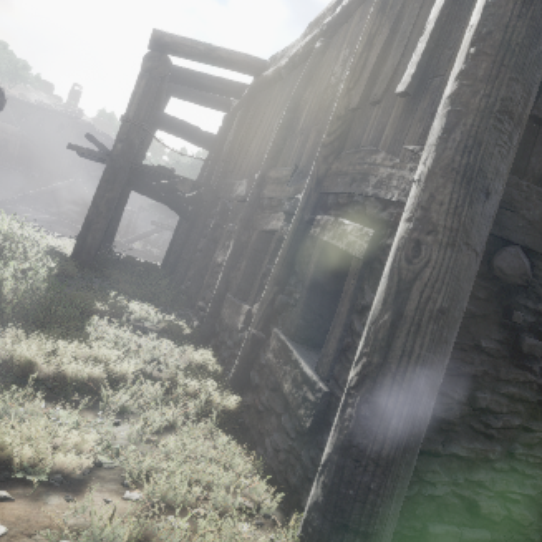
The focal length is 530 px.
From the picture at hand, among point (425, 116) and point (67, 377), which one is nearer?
point (425, 116)

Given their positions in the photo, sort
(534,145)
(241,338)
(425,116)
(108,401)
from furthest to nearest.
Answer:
1. (241,338)
2. (108,401)
3. (425,116)
4. (534,145)

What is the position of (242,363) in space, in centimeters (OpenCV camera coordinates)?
(-24, 92, 530)

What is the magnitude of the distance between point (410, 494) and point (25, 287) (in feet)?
15.6

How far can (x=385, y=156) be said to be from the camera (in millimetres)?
3988

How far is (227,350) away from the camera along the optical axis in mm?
6409

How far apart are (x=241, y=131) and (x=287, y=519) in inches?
396

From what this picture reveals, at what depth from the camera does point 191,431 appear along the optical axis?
4.45 meters

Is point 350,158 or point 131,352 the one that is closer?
point 350,158

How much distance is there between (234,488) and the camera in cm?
370

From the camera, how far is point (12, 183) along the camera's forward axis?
5827 cm

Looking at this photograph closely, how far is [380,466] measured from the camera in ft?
9.28

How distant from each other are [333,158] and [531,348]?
9.27ft

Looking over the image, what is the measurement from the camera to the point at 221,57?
39.7ft

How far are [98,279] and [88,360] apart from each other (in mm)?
6346

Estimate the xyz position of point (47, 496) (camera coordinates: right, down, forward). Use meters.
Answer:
(-1.17, 1.22, 3.05)

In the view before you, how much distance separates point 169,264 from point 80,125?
4576cm

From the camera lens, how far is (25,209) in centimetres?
3698

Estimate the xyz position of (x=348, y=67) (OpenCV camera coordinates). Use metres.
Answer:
(0.92, -2.28, 6.10)

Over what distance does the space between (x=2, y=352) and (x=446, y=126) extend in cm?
388

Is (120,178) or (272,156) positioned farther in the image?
(120,178)

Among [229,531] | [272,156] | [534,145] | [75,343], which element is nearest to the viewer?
[229,531]

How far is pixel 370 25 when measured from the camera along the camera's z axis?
17.9 ft
